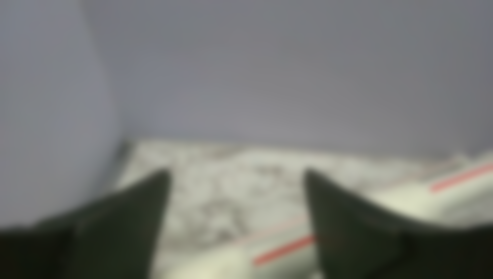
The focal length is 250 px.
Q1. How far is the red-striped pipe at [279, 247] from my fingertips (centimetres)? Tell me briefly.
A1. 4.7 centimetres in a straight line.

